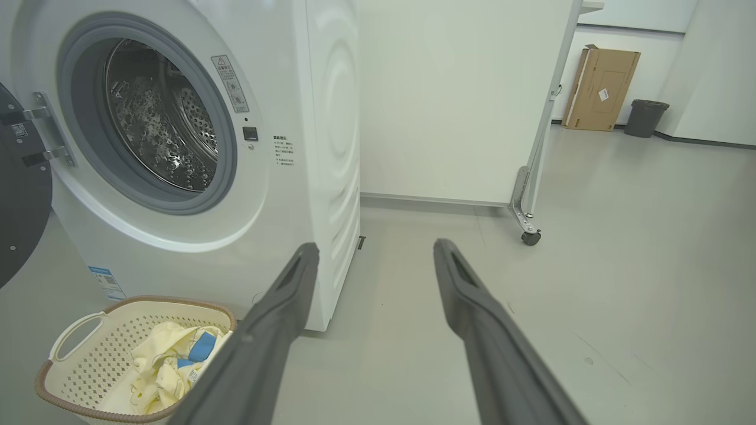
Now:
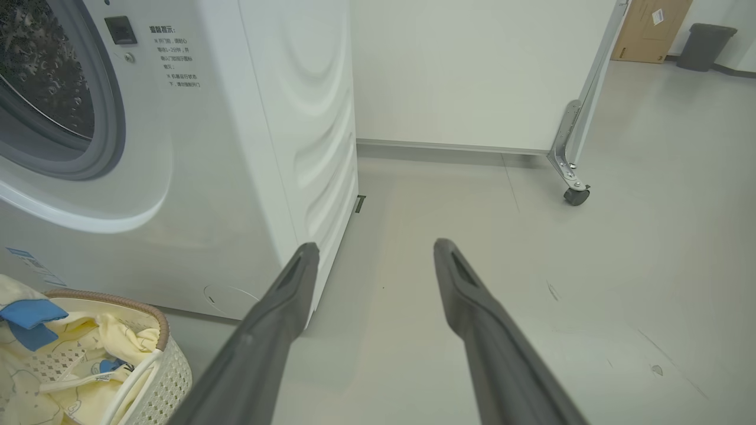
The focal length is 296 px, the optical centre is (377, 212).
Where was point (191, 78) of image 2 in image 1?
[289, 161]
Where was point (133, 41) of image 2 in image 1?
[256, 139]
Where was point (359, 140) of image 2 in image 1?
[362, 194]
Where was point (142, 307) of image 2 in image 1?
[214, 306]
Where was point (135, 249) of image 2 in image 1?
[210, 265]
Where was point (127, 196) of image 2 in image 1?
[216, 227]
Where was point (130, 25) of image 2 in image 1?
[256, 131]
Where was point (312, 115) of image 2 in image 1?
[338, 178]
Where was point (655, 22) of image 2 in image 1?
[602, 99]
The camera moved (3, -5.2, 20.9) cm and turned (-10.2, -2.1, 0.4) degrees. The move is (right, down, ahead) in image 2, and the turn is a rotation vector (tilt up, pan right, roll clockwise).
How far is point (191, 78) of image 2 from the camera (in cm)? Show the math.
Same point in image 1: (289, 161)
Lens distortion: small
With the camera's turn undone = (289, 161) rotated by (10.2, 2.1, -0.4) degrees = (296, 106)
Parallax in x = 296 - 191 = 105 px
Pixels from centre = 296 - 377 = -81 px
Depth = (focal length * move right - pixels from centre * move ahead) / parallax = (296 * 3 - (-81) * 20.9) / 105 = (888 - (-1692.9)) / 105 = 2580.9 / 105 = 24.6 cm
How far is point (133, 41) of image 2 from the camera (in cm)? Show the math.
Same point in image 1: (256, 139)
Lens distortion: too large to triangulate
Depth ≈ 24.0 cm
